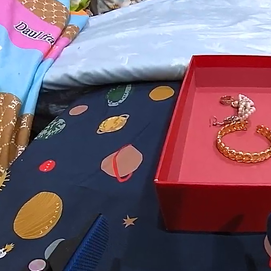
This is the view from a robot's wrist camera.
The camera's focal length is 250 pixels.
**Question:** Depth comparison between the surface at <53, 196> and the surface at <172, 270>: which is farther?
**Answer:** the surface at <53, 196>

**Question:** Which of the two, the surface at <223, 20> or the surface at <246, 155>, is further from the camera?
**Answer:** the surface at <223, 20>

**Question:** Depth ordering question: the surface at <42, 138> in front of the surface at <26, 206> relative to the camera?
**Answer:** no

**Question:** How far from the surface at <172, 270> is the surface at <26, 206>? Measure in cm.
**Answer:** 14.9 centimeters

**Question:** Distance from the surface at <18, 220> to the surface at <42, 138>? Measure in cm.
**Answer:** 13.4 centimeters

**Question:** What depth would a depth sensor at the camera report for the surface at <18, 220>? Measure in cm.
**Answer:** 20.1 centimeters

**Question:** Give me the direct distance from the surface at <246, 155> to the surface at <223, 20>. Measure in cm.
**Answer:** 50.6 centimeters

